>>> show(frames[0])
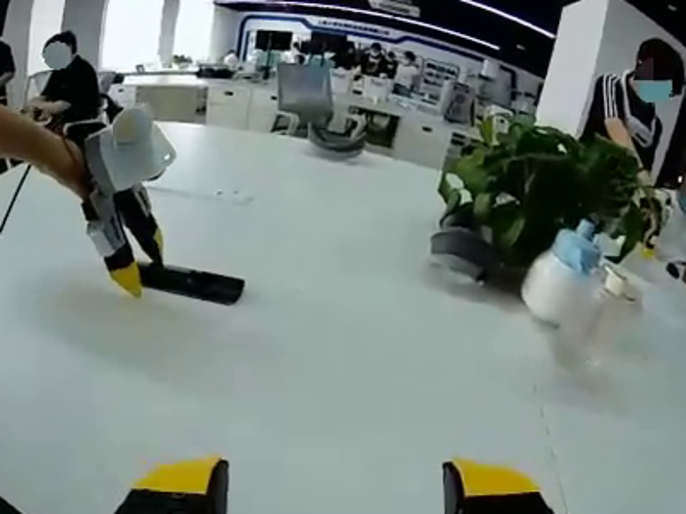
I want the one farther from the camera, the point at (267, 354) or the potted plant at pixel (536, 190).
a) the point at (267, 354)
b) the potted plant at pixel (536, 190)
b
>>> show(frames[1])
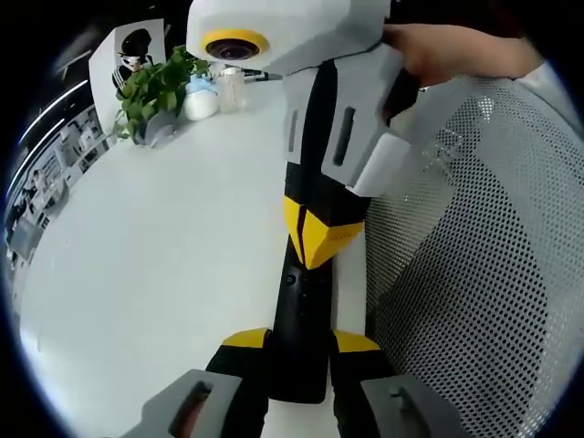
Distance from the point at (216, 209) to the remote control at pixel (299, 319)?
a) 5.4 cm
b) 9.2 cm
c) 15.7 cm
c
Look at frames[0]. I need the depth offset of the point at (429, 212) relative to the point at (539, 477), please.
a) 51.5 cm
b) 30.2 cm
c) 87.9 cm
a
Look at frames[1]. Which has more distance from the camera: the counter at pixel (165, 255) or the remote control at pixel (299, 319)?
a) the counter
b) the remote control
a
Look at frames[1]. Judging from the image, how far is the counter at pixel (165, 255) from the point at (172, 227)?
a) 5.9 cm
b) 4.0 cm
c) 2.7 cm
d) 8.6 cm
b
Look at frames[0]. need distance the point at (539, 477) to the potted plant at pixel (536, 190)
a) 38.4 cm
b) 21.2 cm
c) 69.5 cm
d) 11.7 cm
a
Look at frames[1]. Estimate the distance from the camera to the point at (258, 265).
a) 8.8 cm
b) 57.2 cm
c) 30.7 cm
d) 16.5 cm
d
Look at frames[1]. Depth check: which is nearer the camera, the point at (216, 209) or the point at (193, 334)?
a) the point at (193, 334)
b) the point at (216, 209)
a
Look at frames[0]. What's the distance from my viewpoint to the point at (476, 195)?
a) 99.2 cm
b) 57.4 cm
b
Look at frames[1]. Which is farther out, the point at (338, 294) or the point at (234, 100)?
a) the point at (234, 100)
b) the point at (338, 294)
a
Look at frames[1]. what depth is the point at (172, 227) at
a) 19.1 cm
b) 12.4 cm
a
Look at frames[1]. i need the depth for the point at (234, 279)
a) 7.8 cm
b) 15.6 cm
b
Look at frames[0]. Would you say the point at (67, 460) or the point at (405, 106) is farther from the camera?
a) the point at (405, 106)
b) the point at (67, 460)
a
